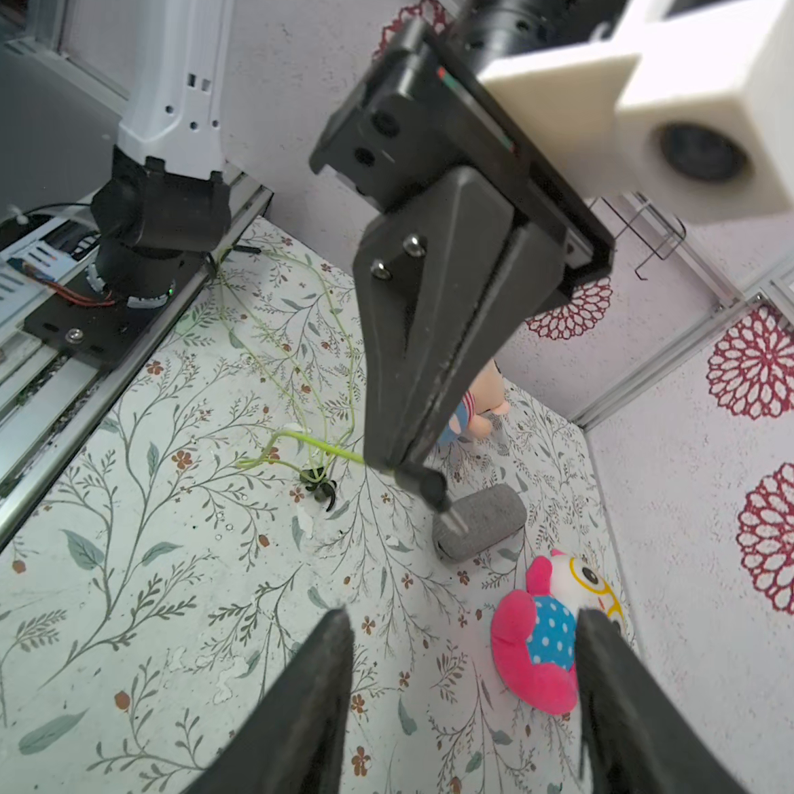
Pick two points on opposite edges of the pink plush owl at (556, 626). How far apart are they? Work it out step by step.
Real size ≈ 16.2 cm
Edges: (513, 691), (594, 571)
Apparent size = √((594 − 513)² + (691 − 571)²) = 145 px
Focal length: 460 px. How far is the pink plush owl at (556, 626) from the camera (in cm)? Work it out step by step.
Distance from the camera = focal length × real size ÷ apparent size = 460 × 16.2 ÷ 145 = 51.4 cm
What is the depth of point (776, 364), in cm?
74.6
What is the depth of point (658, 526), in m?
0.783
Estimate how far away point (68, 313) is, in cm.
39.8
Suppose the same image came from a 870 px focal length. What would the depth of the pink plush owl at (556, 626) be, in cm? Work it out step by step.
Distance from the camera = focal length × real size ÷ apparent size = 870 × 16.2 ÷ 145 = 97.2 cm
